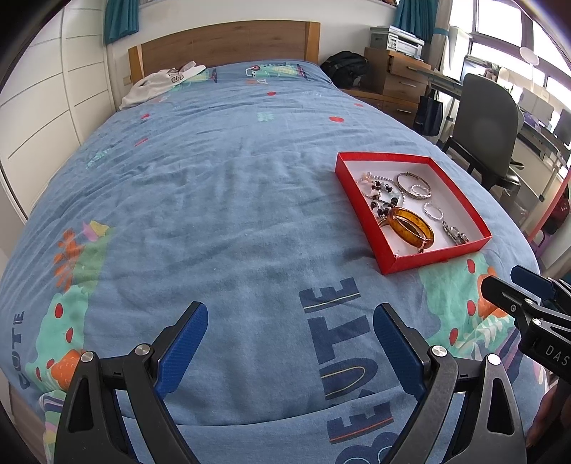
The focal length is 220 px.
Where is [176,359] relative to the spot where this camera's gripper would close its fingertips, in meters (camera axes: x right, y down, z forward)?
(-0.045, 0.012, -0.060)

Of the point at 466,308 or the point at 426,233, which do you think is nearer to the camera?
the point at 466,308

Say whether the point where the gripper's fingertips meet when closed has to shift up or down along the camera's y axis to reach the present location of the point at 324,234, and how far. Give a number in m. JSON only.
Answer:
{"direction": "up", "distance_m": 0.045}

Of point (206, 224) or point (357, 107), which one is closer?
point (206, 224)

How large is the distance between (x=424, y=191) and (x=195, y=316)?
1.289ft

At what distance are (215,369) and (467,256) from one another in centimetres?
33.9

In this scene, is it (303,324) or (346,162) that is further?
(346,162)

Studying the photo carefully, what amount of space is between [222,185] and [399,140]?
44.8 centimetres

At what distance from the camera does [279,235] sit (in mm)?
257

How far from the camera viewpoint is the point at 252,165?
1.140 ft

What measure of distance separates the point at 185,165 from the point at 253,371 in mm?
355

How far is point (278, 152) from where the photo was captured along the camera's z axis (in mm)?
379

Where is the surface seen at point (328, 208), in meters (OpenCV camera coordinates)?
(0.051, -0.045, 0.285)

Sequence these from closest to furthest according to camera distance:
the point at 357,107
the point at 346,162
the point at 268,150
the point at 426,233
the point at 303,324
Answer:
1. the point at 303,324
2. the point at 426,233
3. the point at 346,162
4. the point at 268,150
5. the point at 357,107

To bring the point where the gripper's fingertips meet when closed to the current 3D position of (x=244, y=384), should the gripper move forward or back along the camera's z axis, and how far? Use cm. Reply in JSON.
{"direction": "forward", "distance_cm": 2.8}

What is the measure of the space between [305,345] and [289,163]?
0.282 metres

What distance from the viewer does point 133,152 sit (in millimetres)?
410

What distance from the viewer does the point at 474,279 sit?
0.219 metres

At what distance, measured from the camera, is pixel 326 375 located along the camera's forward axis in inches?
6.61

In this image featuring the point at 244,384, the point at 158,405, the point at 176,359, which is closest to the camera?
the point at 158,405

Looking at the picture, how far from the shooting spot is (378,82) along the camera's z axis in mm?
1345

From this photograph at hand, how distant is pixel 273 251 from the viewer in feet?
0.798

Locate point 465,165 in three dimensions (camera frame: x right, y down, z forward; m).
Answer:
(1.411, -0.622, 1.266)

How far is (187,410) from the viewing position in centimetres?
13.6

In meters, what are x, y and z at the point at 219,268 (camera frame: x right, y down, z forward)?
(-0.076, 0.028, 0.228)

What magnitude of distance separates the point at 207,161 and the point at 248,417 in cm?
38.4

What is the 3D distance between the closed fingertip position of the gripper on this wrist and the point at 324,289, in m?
0.094
